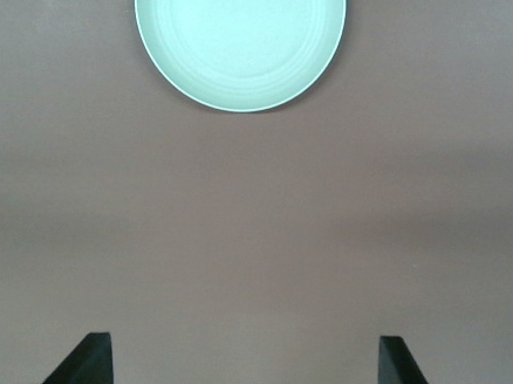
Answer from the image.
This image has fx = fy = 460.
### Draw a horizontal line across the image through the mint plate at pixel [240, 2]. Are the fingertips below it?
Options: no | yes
yes

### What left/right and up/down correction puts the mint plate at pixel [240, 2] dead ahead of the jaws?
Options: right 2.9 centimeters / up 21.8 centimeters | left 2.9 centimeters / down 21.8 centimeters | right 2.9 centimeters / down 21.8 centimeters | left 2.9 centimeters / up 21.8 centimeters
left 2.9 centimeters / up 21.8 centimeters

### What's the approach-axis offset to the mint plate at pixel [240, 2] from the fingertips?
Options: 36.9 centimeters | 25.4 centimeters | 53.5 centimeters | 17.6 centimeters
36.9 centimeters

